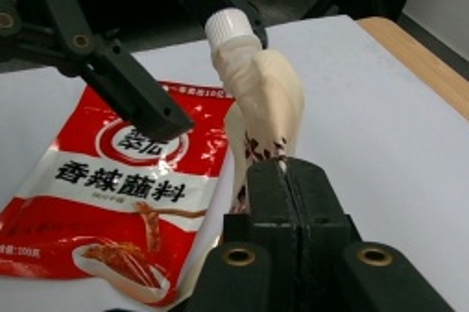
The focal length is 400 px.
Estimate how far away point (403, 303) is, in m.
0.058
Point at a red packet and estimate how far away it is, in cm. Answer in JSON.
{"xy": [102, 216], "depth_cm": 29.8}
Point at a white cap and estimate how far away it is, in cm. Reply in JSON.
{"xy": [226, 24], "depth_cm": 17.2}
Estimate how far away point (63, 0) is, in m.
0.136
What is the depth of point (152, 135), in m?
0.154
